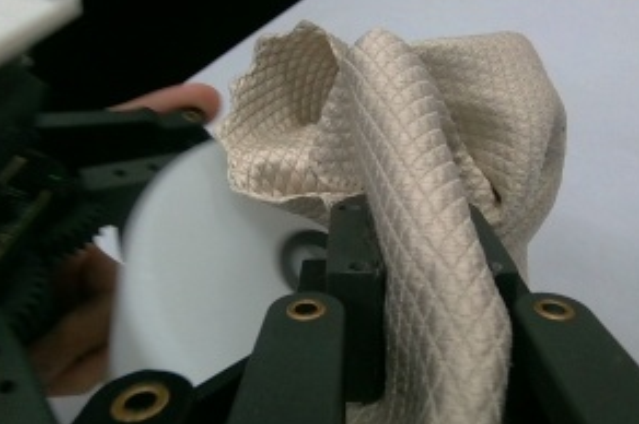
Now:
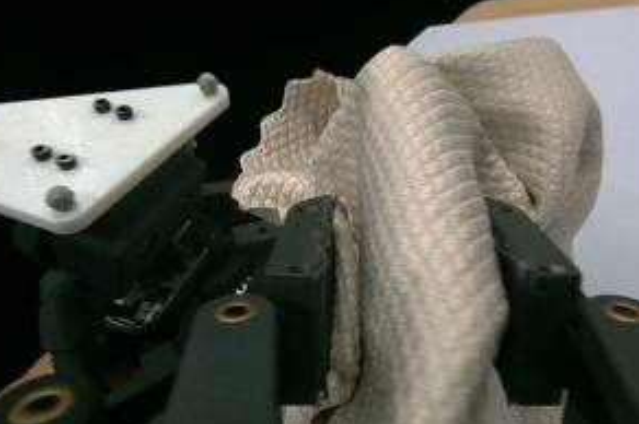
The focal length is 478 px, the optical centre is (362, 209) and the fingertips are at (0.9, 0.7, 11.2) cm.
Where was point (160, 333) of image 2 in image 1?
out of view
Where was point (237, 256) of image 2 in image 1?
[88, 204]
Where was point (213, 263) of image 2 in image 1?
[56, 210]
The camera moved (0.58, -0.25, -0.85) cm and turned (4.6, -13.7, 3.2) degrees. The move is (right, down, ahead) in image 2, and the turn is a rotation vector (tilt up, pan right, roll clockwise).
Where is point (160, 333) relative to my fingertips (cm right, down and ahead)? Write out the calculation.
Match in image 1: out of view, so can't triangulate
Depth ≈ 14.7 cm
Right of the camera = (x − centre x) × depth / focal length = (160 − 362) × 14.7 / 478 = -6.2 cm
Down from the camera = (y − centre y) × depth / focal length = (333 − 209) × 14.7 / 478 = 3.8 cm
Offset = (right, down, depth) − fingertips = (-6.2, 3.8, 14.7) − (0.9, 0.7, 11.2) = (-7.1, 3.1, 3.5) cm
Would closing now pinch that exact spot? no
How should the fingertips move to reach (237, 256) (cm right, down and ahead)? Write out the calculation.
Match in image 1: (88, 204)
Lens distortion: too large to triangulate
Depth ≈ 16.7 cm
Right of the camera = (x − centre x) × depth / focal length = (237 − 362) × 16.7 / 478 = -4.4 cm
Down from the camera = (y − centre y) × depth / focal length = (256 − 209) × 16.7 / 478 = 1.6 cm
Offset = (right, down, depth) − fingertips = (-4.4, 1.6, 16.7) − (0.9, 0.7, 11.2) = (-5.3, 0.9, 5.5) cm
Would closing now pinch that exact spot? no
